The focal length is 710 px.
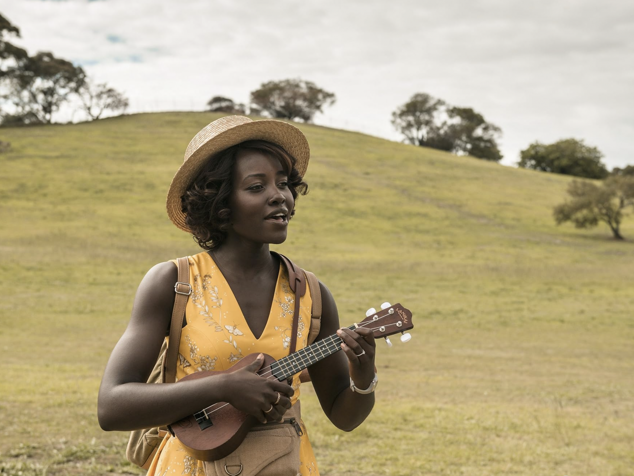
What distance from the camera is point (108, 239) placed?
33747 millimetres

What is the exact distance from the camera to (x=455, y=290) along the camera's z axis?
26798 millimetres

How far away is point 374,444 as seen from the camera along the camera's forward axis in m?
8.28

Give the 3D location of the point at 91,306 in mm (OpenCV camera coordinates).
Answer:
(-6697, 2050, 21076)

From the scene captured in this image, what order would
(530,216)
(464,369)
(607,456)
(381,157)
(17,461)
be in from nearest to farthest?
(17,461), (607,456), (464,369), (530,216), (381,157)

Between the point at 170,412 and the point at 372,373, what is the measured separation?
0.75 metres

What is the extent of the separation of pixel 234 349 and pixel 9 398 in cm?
844

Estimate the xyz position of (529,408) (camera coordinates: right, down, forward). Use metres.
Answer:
(3.27, 2.62, 10.91)

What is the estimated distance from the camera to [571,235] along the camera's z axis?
45.6 meters

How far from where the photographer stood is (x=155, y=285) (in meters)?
2.51

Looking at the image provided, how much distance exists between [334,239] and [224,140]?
115 ft

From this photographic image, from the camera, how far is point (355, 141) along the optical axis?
77563mm

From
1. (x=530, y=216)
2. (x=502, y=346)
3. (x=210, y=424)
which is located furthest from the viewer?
(x=530, y=216)

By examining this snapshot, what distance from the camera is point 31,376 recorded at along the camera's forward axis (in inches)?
469

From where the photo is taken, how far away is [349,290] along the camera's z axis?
83.1 feet

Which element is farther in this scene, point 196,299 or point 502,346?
point 502,346

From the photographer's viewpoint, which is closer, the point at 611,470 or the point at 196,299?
the point at 196,299

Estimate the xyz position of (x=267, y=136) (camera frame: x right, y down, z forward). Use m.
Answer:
(-0.20, -0.41, 2.86)

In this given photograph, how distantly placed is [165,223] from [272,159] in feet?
120

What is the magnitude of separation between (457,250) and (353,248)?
5708 millimetres

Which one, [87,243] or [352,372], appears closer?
[352,372]

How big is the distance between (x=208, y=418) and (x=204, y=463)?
0.57ft

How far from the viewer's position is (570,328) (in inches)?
826
